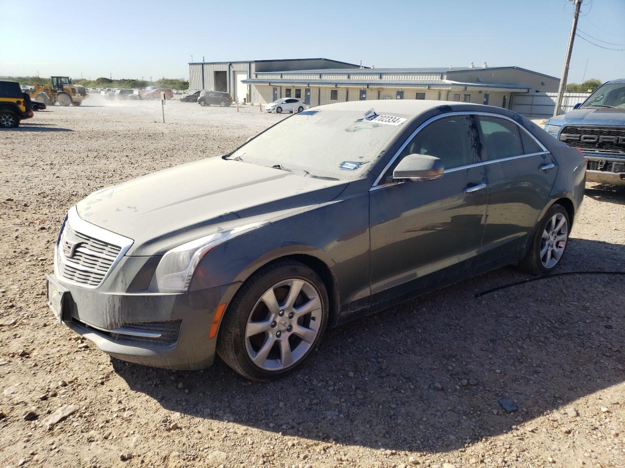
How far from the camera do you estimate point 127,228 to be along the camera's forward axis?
288 cm

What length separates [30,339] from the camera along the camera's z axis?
3.50m

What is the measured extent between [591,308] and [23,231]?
635 centimetres

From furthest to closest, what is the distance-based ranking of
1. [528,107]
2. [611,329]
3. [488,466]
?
[528,107] → [611,329] → [488,466]

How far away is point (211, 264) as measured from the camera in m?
2.63

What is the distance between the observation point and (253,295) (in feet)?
9.12

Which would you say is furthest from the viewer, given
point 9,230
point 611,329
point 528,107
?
point 528,107

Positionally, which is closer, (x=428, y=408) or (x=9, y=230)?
(x=428, y=408)

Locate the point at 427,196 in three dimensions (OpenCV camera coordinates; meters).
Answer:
(0.87, -0.28, 3.60)

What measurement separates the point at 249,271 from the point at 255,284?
3.6 inches

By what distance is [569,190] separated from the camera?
191 inches

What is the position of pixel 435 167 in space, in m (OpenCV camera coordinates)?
(0.85, -0.46, 3.30)

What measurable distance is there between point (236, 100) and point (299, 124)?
64620 mm

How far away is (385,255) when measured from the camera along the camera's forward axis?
341cm

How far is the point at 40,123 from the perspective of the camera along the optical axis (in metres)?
23.0

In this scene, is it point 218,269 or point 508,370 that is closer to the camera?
point 218,269

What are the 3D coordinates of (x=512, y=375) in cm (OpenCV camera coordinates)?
(136, 96, 324)

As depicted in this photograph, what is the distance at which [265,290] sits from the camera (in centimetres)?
283

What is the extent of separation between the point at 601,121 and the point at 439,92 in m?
35.8

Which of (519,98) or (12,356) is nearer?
(12,356)

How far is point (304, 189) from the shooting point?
322 cm

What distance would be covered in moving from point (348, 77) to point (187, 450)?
50158 mm

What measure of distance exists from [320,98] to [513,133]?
49.4m
